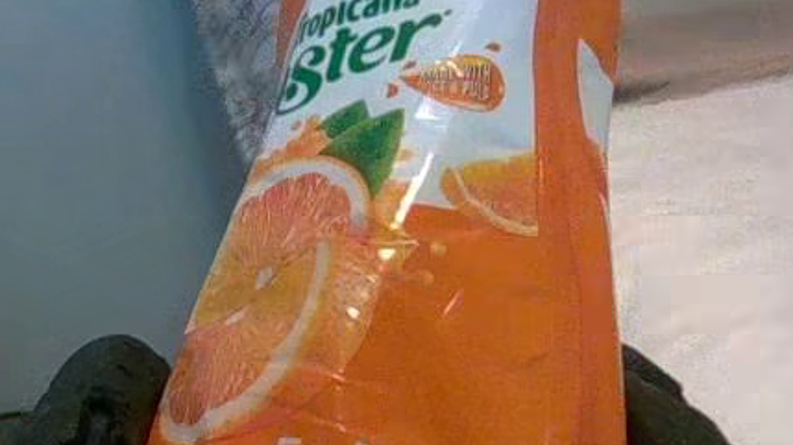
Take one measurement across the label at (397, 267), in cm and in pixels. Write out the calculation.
True size ≈ 4.3 cm
Endpoints: (220, 247), (611, 292)
Size in the image = √((611 − 220)² + (292 − 247)²) = 394 px
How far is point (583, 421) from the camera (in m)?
0.067
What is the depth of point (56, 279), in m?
0.915
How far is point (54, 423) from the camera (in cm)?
7.4
